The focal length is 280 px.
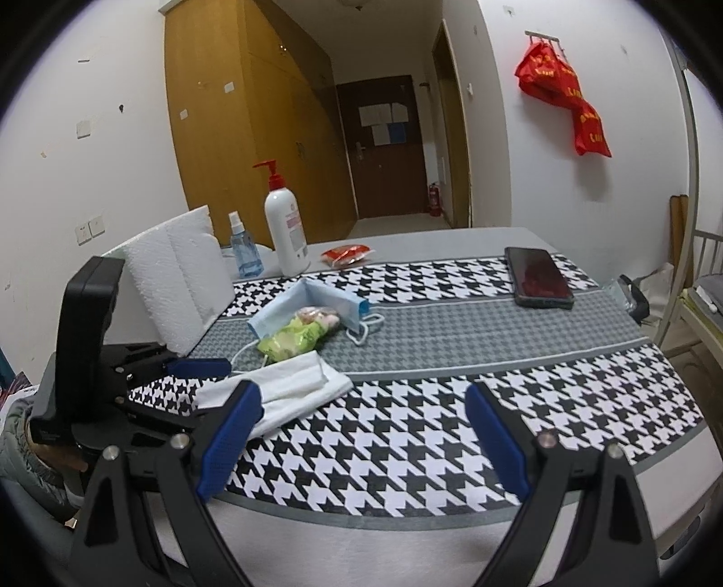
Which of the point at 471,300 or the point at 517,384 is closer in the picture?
the point at 517,384

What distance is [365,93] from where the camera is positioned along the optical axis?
2.914 meters

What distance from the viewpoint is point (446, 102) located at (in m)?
2.021

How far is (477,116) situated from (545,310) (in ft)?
5.293

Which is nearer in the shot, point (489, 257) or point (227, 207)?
point (489, 257)

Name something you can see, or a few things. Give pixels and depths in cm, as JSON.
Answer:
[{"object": "phone", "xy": [537, 278], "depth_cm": 30.1}, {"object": "cloth", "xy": [294, 383], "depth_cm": 21.5}, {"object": "mask", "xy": [316, 302], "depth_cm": 31.4}]

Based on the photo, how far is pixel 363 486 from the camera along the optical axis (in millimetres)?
147

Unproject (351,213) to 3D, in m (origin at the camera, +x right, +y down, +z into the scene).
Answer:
(-0.144, -1.228, 3.497)

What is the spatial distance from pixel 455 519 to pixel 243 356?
260mm

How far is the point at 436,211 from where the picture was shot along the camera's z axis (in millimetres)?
3483

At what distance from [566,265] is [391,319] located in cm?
29.9

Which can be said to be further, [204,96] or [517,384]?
[204,96]

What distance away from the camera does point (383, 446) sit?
171 mm

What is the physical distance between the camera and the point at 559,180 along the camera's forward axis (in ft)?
3.285

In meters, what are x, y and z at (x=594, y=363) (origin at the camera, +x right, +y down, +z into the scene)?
(0.212, 0.052, 0.183)

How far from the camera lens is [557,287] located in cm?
27.6

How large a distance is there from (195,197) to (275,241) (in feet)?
4.829

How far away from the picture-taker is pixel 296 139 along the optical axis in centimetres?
178.2
